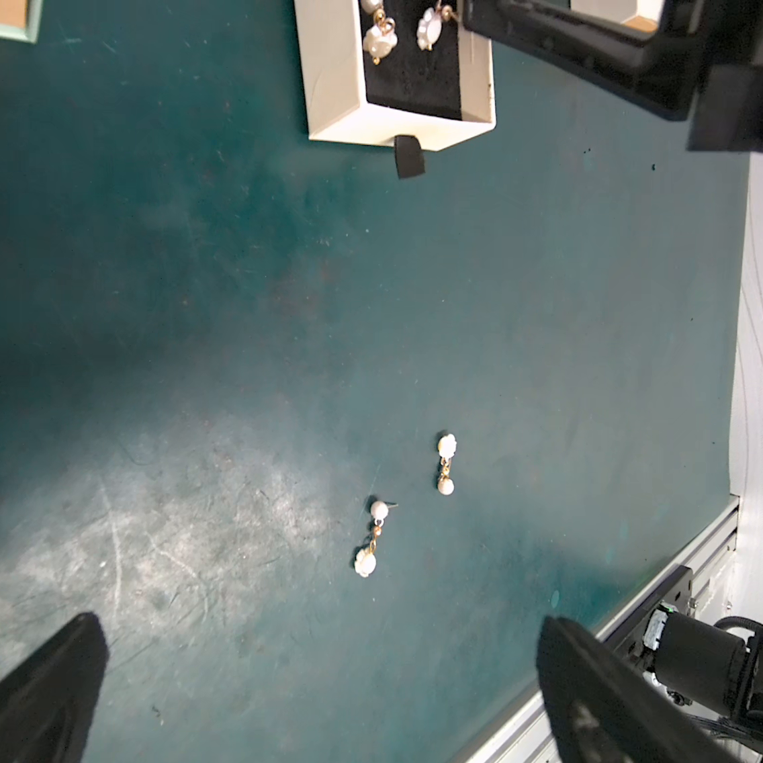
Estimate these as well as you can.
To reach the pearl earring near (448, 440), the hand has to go right.
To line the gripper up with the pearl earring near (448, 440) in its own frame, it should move 6.3 cm to the right and 3.8 cm down.
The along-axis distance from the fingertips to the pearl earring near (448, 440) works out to 13.5 cm.
